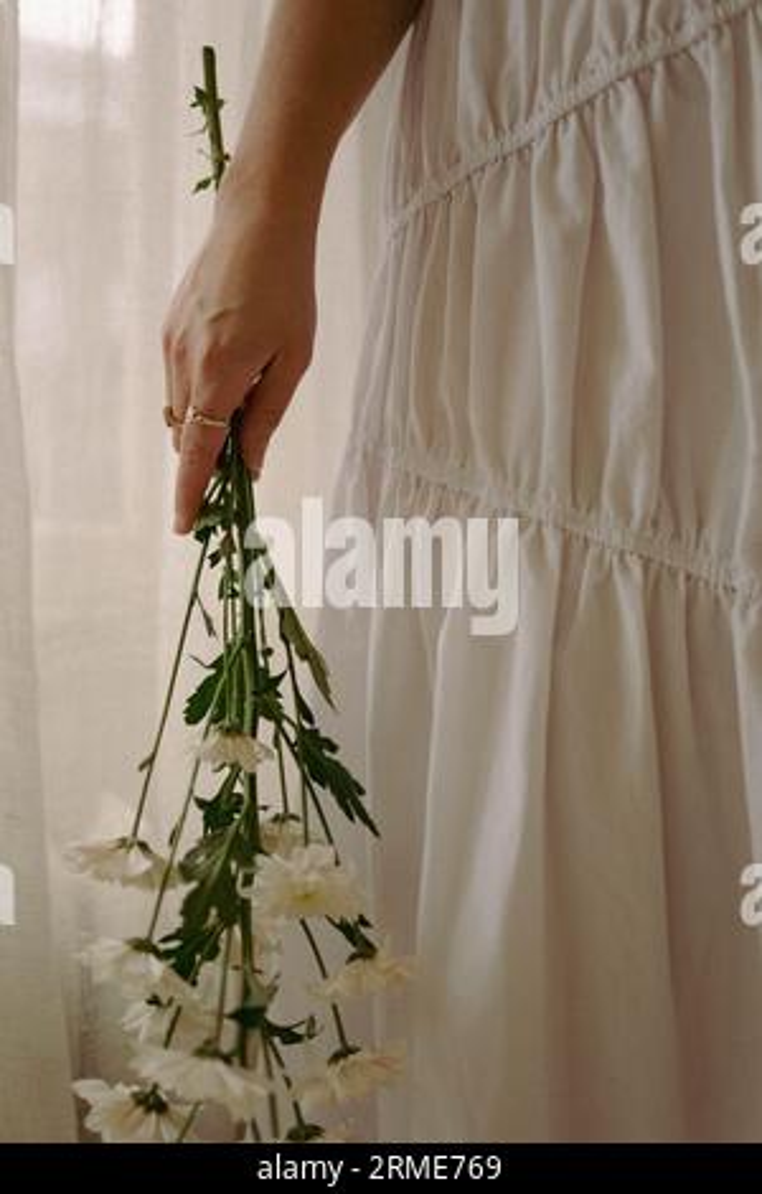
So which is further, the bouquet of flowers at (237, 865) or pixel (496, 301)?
The farther one is pixel (496, 301).
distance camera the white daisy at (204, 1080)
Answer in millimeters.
Somewhere near 880 millimeters.
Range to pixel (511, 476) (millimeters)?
1113 millimeters, roughly.
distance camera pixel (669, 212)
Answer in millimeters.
Close to 1078 millimeters.
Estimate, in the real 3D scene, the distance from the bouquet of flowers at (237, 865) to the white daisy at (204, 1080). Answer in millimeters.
Estimated: 128 millimeters.
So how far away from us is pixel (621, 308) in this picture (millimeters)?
1090 millimeters from the camera.
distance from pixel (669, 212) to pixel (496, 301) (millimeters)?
That's roughly 118 millimeters.
